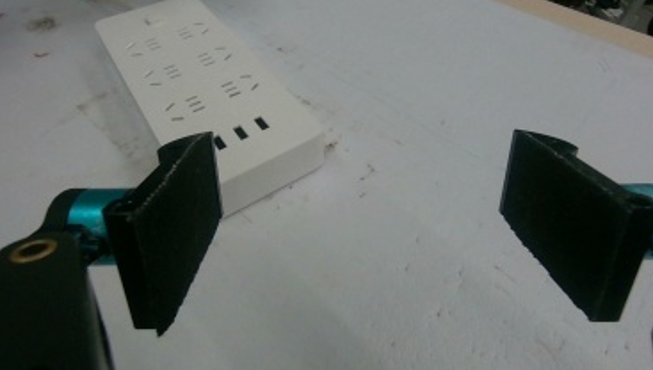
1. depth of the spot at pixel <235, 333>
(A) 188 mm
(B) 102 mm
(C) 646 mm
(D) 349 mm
(A)
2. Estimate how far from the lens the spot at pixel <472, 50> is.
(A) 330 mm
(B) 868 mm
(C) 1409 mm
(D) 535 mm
(A)
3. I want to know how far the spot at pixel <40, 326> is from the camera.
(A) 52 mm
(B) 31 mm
(A)
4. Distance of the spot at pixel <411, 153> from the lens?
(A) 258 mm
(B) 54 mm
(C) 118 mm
(A)
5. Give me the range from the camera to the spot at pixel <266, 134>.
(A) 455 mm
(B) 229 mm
(B)
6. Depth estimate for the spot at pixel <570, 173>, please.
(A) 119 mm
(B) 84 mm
(B)
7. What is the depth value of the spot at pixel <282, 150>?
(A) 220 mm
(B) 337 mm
(A)
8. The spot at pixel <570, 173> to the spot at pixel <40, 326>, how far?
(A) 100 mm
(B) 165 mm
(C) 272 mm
(A)
